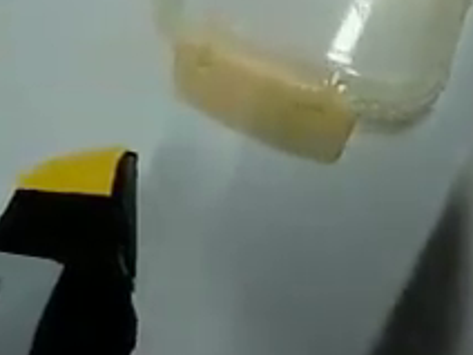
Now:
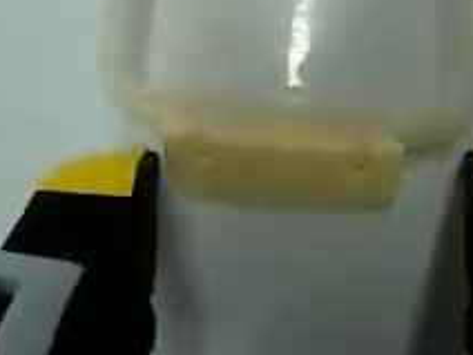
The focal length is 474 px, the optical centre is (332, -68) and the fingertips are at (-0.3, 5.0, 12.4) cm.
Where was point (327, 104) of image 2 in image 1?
[313, 57]
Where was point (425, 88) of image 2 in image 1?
[397, 70]
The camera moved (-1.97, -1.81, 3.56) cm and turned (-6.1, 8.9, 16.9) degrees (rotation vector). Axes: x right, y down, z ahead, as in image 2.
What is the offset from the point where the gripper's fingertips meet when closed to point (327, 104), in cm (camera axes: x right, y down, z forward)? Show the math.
Match in image 1: (313, 57)
Lens distortion: small
Corrected for the turn = (313, 57) rotated by (6.1, -8.9, -16.9) degrees = (270, 17)
Parallax in y = 17 - 104 = -87 px
Pixels from centre = 17 - (-68) = 85 px
Depth = (focal length * move down - pixels from centre * move ahead) / parallax = (474 * (-1.81) - 85 * 3.56) / (-87) = (-857.94 - 302.6) / (-87) = -1160.54 / (-87) = 13.3 cm
Right of the camera: about -0.1 cm
Down from the camera: about 5.0 cm
Offset = (right, down, depth) - fingertips = (-0.1, 5.0, 13.3) - (-0.3, 5.0, 12.4) = (0.2, 0.0, 0.9) cm
Is that point where the fingertips would close? maybe
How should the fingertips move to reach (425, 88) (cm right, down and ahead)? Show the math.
Match in image 1: (397, 70)
Lens distortion: small
Corrected for the turn = (397, 70) rotated by (6.1, -8.9, -16.9) degrees = (352, 3)
Parallax in y = 3 - 88 = -85 px
Pixels from centre = 3 - (-68) = 71 px
Depth = (focal length * move down - pixels from centre * move ahead) / parallax = (474 * (-1.81) - 71 * 3.56) / (-85) = (-857.94 - 252.76) / (-85) = -1110.7 / (-85) = 13.1 cm
Right of the camera: about 2.7 cm
Down from the camera: about 4.5 cm
Offset = (right, down, depth) - fingertips = (2.7, 4.5, 13.1) - (-0.3, 5.0, 12.4) = (3.0, -0.5, 0.7) cm
Is that point where the fingertips would close? maybe
